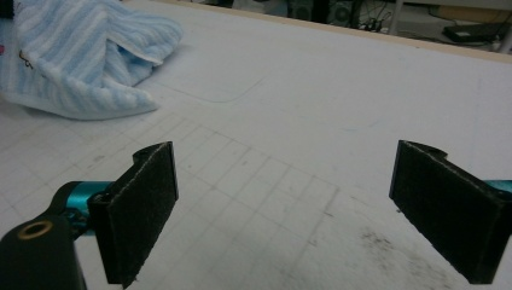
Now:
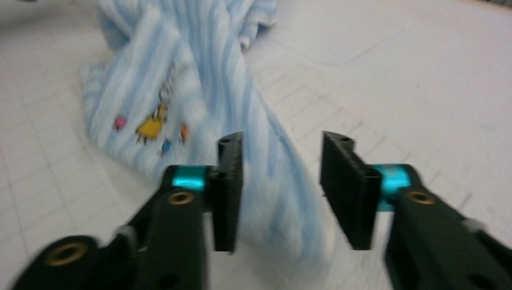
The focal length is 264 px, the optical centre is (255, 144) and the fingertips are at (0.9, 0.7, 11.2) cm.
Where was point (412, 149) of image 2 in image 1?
[292, 161]
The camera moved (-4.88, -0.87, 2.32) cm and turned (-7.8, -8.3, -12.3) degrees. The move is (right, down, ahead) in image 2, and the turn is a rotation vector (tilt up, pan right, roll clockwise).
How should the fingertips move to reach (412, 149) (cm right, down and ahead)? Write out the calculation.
Same point in image 1: (292, 161)
Lens distortion: small
Without the rotation = (292, 161) rotated by (7.8, 8.3, 12.3) degrees = (331, 137)
Parallax in x = 331 - 412 = -81 px
Pixels from centre = 331 - 255 = 76 px
Depth = (focal length · move right - pixels from centre · move ahead) / parallax = (264 · (-4.88) - 76 · 2.32) / (-81) = (-1288.32 - 176.32) / (-81) = -1464.64 / (-81) = 18.1 cm
Right of the camera = (x - centre x) · depth / focal length = (412 - 255) · 18.1 / 264 = 10.8 cm
Down from the camera = (y - centre y) · depth / focal length = (149 - 144) · 18.1 / 264 = 0.3 cm
Offset = (right, down, depth) - fingertips = (10.8, 0.3, 18.1) - (0.9, 0.7, 11.2) = (9.9, -0.4, 6.9) cm
Between the fingers? no
